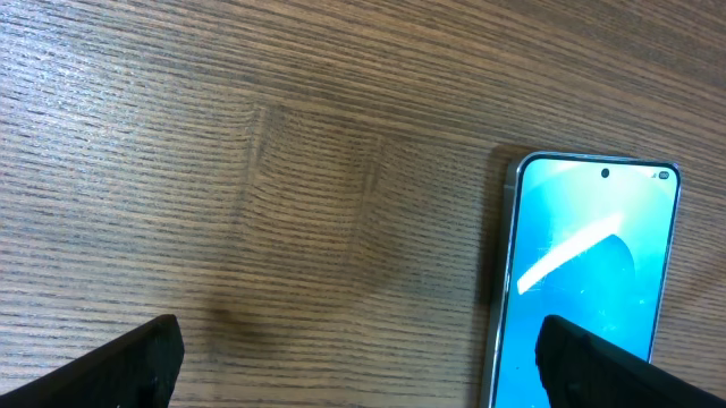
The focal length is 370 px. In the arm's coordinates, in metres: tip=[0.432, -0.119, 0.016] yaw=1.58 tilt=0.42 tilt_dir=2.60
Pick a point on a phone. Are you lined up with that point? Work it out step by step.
Phone: at (591, 204)
Spot straight below the gripper: (341, 298)
Offset right in the picture ≈ 0.089 m
Offset up in the picture ≈ 0.031 m
Picture right, in the arm's axes = (cos(yaw), sin(yaw)) = (cos(1.58), sin(1.58)) = (-0.009, 1.000)
Picture up, in the arm's axes = (-sin(yaw), cos(yaw)) = (-1.000, -0.009)
Move = offset right × picture right + offset up × picture up = 0.089 × (-0.009, 1.000) + 0.031 × (-1.000, -0.009) = (-0.032, 0.089) m
Target = tip + move = (0.432, -0.119) + (-0.032, 0.089) = (0.400, -0.030) m
Length of the move = √((-0.032)² + 0.089²) = 0.095 m
Lined up (within 0.02 m)? 0.095 ≥ 0.02, so no
